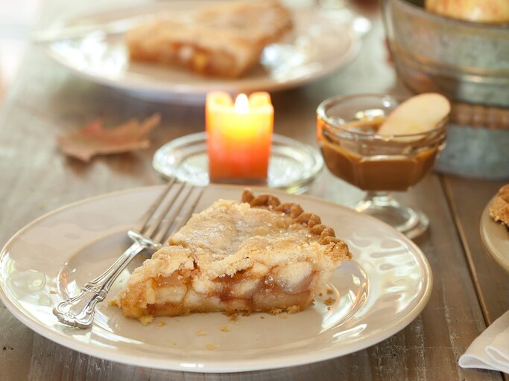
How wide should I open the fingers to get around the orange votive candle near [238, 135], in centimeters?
roughly 4.3 cm
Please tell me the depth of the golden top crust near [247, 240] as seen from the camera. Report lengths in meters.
roughly 0.629 m
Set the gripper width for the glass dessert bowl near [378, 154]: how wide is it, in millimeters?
roughly 77 mm
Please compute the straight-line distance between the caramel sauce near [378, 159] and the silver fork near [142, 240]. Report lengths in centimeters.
roughly 15.6 cm
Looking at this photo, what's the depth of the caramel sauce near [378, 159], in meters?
roughly 0.723 m
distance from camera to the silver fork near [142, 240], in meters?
roughly 0.673 m
